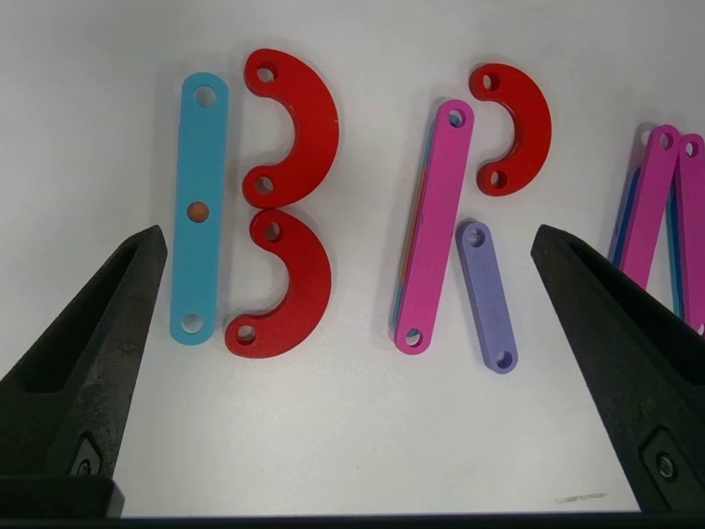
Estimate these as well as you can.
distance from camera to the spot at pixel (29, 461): 6 cm
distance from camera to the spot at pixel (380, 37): 24 cm
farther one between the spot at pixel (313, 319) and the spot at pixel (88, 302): The spot at pixel (313, 319)
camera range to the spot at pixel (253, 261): 23 cm
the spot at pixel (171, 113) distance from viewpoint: 21 cm
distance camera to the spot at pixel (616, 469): 31 cm
